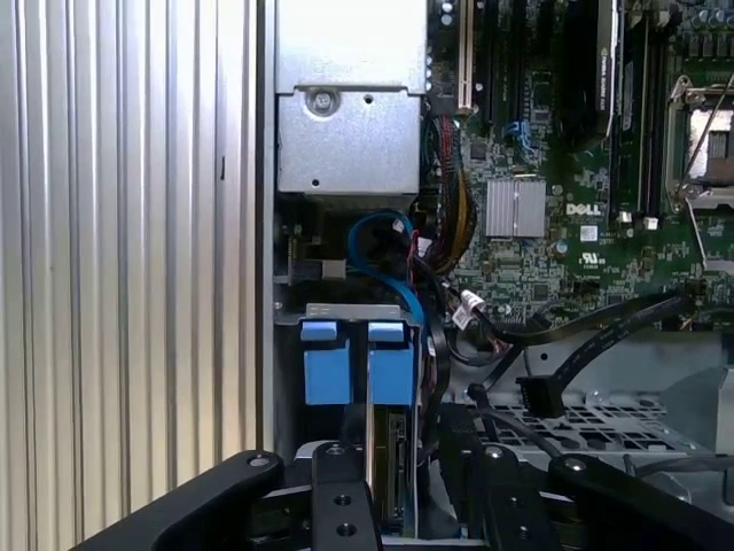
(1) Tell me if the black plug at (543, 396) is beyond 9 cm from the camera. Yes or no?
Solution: Yes.
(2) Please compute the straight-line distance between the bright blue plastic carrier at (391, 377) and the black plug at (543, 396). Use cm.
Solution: Looks like 7.7 cm.
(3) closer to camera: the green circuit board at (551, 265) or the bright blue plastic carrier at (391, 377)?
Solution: It looks like the bright blue plastic carrier is nearer.
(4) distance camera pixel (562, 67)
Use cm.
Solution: About 32.5 cm.
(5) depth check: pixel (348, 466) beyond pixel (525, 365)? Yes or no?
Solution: No.
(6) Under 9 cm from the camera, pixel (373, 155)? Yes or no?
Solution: No.
